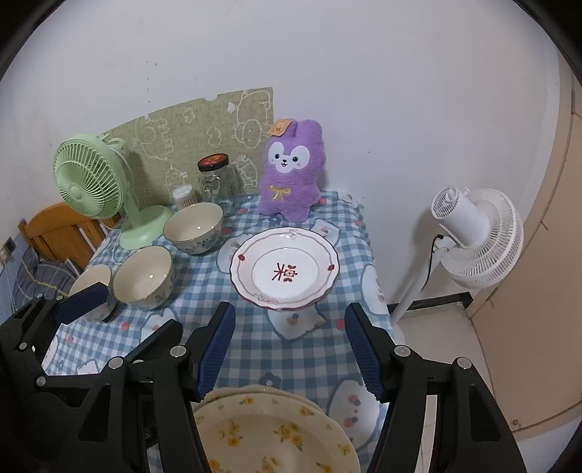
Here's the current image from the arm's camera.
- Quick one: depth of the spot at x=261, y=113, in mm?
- 436 millimetres from the camera.
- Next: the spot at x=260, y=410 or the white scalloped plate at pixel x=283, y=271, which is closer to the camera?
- The nearer one is the spot at x=260, y=410.
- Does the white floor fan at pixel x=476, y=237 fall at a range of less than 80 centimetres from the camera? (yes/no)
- yes
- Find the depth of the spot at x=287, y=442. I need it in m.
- 0.183 metres.
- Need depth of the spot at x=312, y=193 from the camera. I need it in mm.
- 456 millimetres from the camera.
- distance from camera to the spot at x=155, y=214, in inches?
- That's 20.7 inches.
